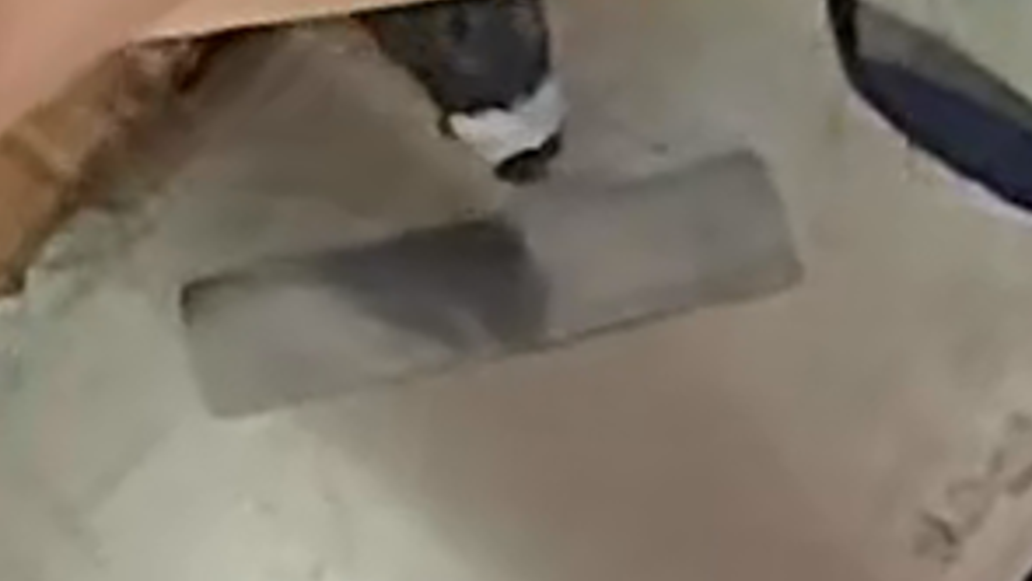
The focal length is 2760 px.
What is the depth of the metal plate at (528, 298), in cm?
51.9
